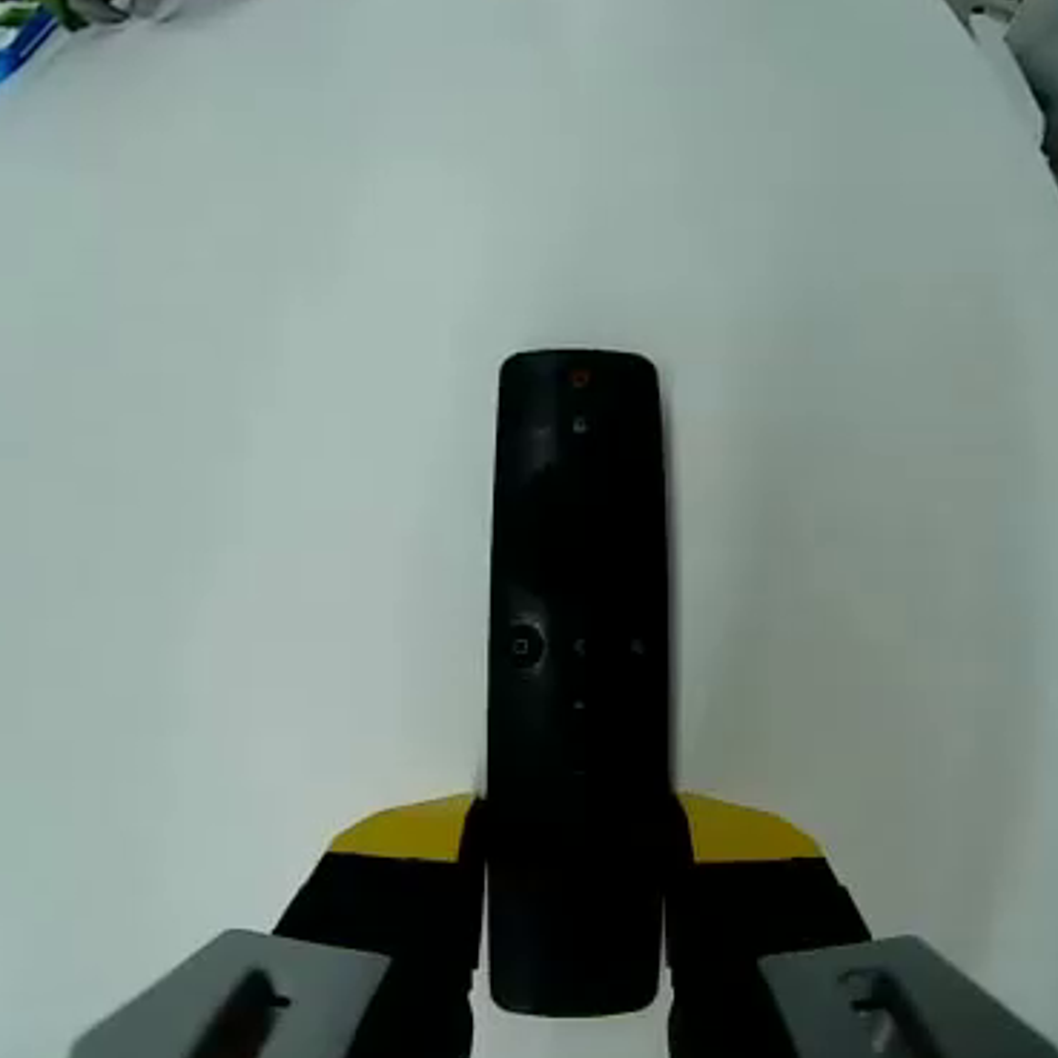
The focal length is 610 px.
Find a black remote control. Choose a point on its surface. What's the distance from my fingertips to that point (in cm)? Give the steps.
Where the fingertips would meet: pixel (568, 757), depth: about 12.4 cm
Black remote control: pixel (580, 695), depth: about 11.4 cm
Forward = object depth - fingertip depth = 11.4 - 12.4 = -1.0 cm
Right of the fingertips: about 0.3 cm
Down from the fingertips: about -1.7 cm
Straight-line distance = sqrt(forward^2 + right^2 + down^2) = sqrt((-1.0)^2 + 0.3^2 + (-1.7)^2) = 2.0 cm
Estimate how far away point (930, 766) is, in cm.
12.6
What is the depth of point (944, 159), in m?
0.181
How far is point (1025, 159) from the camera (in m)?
0.189
